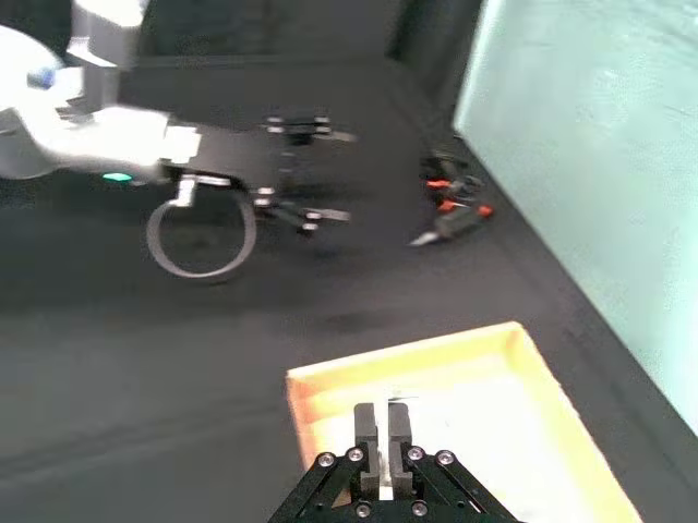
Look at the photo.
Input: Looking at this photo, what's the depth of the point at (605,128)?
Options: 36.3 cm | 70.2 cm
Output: 70.2 cm
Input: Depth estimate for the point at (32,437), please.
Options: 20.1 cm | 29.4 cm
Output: 29.4 cm
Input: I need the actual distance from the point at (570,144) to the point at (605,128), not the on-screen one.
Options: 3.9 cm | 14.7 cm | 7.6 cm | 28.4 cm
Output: 7.6 cm
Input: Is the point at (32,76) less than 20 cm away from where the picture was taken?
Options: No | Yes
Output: No
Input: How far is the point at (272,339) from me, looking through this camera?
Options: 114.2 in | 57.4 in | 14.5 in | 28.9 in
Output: 14.5 in
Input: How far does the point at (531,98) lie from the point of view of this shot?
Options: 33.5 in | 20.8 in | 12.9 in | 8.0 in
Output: 33.5 in
